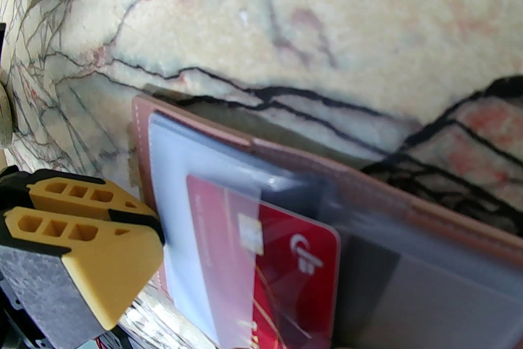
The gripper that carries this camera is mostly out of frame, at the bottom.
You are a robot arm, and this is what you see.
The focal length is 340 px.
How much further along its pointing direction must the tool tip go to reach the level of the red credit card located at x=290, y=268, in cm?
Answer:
Something like 0.7 cm.
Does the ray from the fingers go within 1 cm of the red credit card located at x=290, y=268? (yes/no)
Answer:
No
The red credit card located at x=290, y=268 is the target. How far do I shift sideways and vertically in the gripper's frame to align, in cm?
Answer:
It's 0.3 cm to the left and 2.2 cm up in the gripper's frame.
